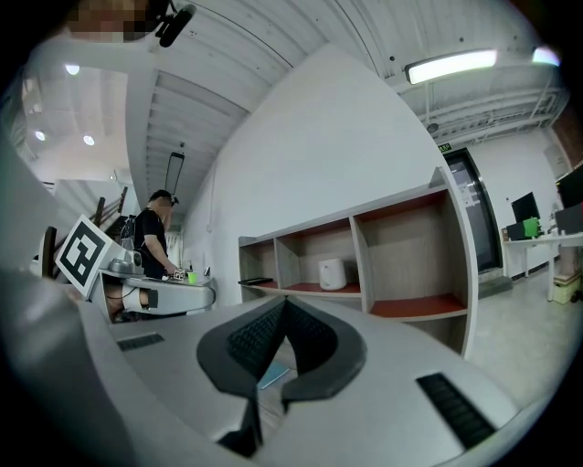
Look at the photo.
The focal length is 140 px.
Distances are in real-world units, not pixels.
<question>how far away is the spot at <183, 143> from the spot at <312, 183></question>
<answer>220.0 centimeters.</answer>
<question>Which lies at a shorter distance from the camera: the spot at <224, 123> or the spot at <293, 253>?</question>
<answer>The spot at <293, 253>.</answer>
<question>how far away is the spot at <395, 192> from the camera in this shot</question>
<answer>38.1 centimeters.</answer>
<question>Please report the distance between the lens and the spot at <312, 183>.</question>
<answer>60.8 centimeters.</answer>
<question>camera to the spot at <183, 143> distance pls</question>
<answer>149.6 centimeters.</answer>
<question>Depth-wise, how much farther is the spot at <374, 227> than the spot at <291, 306>?</question>
<answer>31.8 centimeters.</answer>
